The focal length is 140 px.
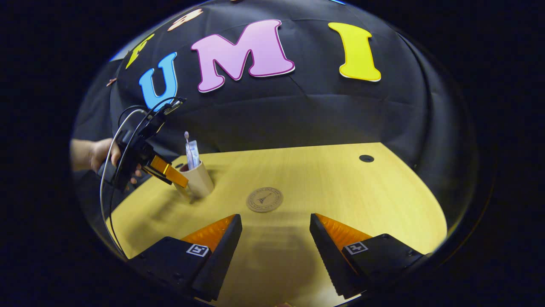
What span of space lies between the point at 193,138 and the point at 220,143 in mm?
159

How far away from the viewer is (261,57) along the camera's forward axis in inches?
13.35

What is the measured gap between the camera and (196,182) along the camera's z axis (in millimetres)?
341

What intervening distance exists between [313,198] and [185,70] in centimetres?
68.5

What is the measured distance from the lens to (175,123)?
54.5 cm

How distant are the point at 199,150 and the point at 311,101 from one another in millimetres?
626

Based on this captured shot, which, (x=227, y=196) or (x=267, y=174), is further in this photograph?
(x=267, y=174)

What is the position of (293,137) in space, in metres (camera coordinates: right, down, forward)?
(0.083, -0.090, 0.555)

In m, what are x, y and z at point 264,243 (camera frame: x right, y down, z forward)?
(-0.016, 0.182, 0.209)

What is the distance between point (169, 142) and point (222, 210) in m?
0.645

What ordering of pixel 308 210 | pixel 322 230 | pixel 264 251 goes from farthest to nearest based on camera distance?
pixel 308 210 → pixel 264 251 → pixel 322 230

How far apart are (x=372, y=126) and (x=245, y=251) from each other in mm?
621

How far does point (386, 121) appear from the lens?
40.1 centimetres

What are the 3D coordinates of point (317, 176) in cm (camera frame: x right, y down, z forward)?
(13.0, 6.3, 38.2)

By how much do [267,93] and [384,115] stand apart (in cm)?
47.4

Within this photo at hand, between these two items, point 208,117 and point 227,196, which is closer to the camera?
point 227,196

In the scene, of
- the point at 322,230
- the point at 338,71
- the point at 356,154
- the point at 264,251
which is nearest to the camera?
the point at 322,230

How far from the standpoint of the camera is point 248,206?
0.311 meters

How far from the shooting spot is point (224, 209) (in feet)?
1.025

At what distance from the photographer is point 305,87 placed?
0.398 metres

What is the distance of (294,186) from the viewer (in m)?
0.360

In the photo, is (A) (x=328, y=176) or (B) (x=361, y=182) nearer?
(B) (x=361, y=182)

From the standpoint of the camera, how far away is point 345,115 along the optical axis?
1.448ft
